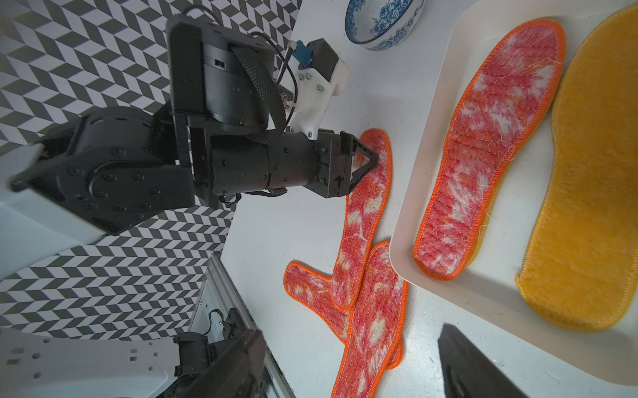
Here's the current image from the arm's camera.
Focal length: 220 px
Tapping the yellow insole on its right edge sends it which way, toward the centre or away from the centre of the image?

toward the centre

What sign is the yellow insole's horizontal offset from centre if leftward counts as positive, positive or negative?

negative

